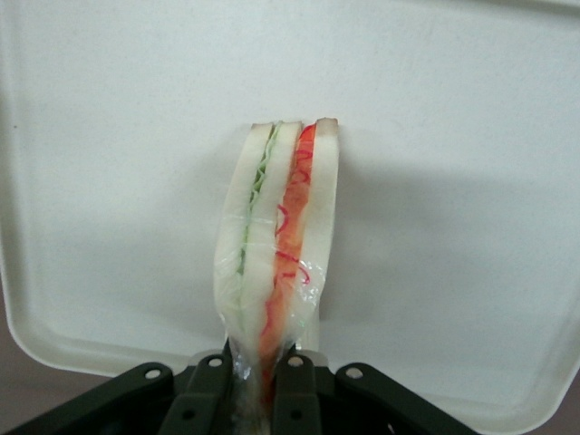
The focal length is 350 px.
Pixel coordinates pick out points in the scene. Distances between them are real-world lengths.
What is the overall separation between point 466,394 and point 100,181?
28.7 centimetres

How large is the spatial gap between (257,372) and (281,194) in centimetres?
7.4

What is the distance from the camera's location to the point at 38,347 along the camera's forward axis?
0.25 meters

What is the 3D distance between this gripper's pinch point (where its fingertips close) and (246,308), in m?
0.04

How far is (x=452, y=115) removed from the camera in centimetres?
19.0

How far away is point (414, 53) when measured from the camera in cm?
18.1

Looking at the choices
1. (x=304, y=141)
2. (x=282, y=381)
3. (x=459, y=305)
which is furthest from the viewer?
(x=459, y=305)

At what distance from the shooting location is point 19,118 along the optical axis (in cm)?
20.2

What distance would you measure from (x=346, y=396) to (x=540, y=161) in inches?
6.93

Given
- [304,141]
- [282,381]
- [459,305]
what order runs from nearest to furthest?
[282,381]
[304,141]
[459,305]

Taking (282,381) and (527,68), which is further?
(527,68)

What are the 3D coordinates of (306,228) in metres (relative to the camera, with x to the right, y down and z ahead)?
(0.006, 0.003, 0.147)

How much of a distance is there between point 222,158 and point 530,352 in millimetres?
241

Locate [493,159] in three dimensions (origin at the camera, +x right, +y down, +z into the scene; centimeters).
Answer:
(11.3, -3.5, 19.7)

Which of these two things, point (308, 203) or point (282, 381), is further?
point (308, 203)

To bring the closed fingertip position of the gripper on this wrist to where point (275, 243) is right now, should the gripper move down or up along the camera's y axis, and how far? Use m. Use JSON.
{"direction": "up", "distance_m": 0.044}

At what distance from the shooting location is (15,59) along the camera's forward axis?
0.628 feet

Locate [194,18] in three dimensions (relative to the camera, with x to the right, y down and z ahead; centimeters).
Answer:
(-5.1, -10.5, 18.1)

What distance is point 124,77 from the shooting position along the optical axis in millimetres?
192

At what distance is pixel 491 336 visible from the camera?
23.5 cm

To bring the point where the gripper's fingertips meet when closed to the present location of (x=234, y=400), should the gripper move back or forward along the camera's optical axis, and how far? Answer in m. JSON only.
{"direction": "back", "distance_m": 0.042}

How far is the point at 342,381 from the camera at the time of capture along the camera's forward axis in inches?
4.17

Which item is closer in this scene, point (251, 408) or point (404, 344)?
point (251, 408)

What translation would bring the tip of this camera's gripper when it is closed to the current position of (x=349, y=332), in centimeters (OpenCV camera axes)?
(5.1, 2.2, 7.5)

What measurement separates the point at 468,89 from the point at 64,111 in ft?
0.73

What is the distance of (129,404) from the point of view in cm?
9.7

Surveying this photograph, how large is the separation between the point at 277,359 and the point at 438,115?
15.2 centimetres
